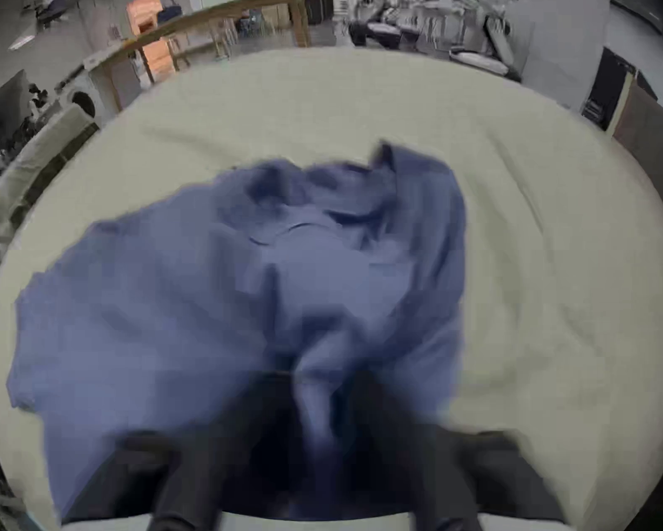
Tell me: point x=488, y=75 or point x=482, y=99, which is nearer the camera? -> Point x=482, y=99.
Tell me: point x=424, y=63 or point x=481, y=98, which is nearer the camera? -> Point x=481, y=98.
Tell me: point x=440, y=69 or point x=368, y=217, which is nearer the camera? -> Point x=368, y=217.
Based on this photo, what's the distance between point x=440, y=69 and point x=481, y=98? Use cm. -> 19.2 cm.
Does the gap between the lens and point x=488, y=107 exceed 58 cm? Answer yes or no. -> No.
